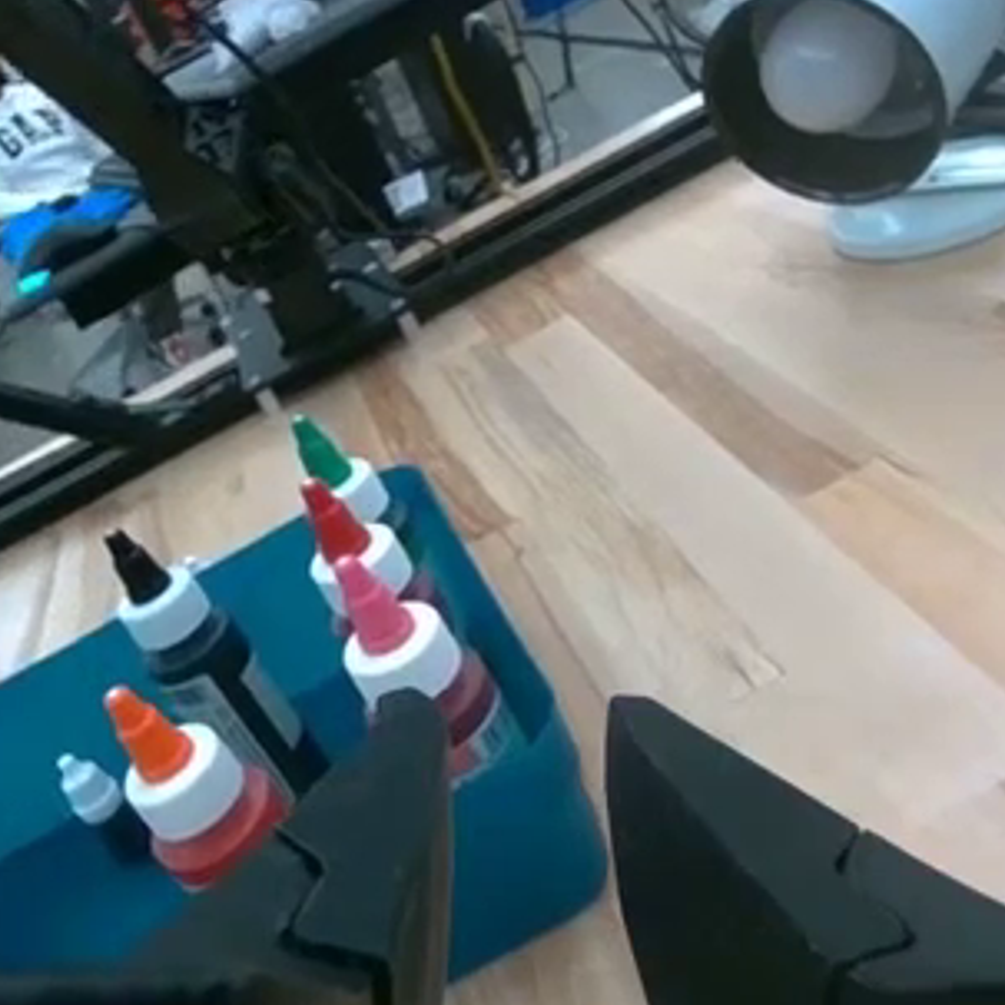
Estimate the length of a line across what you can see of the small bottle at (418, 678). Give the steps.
Actual size ≈ 5.5 cm
Endpoints: (345, 599), (491, 757)
Size in the image = √((491 − 345)² + (757 − 599)²) = 215 px
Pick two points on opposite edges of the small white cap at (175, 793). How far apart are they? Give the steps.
Actual size ≈ 2.6 cm
Endpoints: (146, 821), (226, 746)
Size in the image = √((226 − 146)² + (821 − 746)²) = 110 px
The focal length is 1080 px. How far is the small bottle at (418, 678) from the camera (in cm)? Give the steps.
Depth = focal length × actual size / size in the image = 1080 × 5.5 / 215 = 27.6 cm
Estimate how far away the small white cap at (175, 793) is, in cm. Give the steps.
Depth = focal length × actual size / size in the image = 1080 × 2.6 / 110 = 25.5 cm
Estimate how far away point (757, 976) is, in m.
0.07
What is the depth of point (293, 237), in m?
0.69
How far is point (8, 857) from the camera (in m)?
0.44
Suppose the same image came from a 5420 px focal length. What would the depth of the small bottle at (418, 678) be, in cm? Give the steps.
Depth = focal length × actual size / size in the image = 5420 × 5.5 / 215 = 138.7 cm
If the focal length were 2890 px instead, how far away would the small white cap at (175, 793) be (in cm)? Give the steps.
Depth = focal length × actual size / size in the image = 2890 × 2.6 / 110 = 68.3 cm
